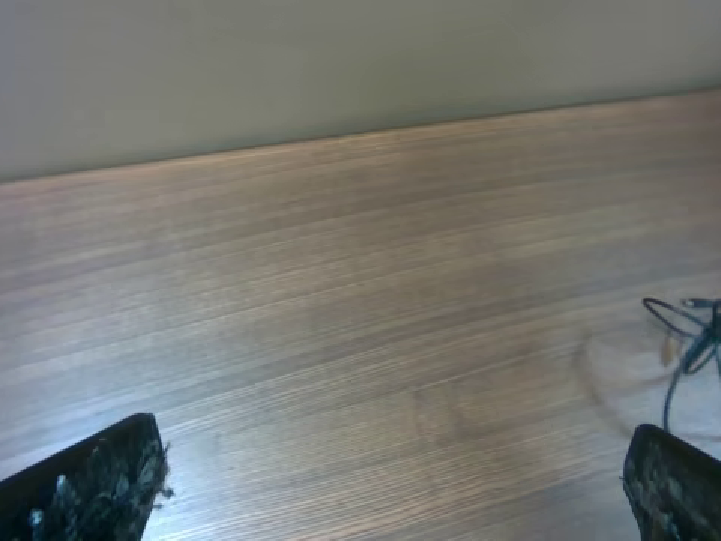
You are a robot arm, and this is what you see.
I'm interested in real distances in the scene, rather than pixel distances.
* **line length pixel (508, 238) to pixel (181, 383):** 33.5 cm
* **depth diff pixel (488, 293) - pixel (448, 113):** -8.5 cm
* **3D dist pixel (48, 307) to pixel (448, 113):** 44.0 cm
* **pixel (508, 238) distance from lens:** 48.9 cm
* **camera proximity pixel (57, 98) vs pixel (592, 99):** Pixel (57, 98)
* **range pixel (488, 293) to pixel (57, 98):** 41.6 cm
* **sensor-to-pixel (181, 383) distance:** 42.3 cm
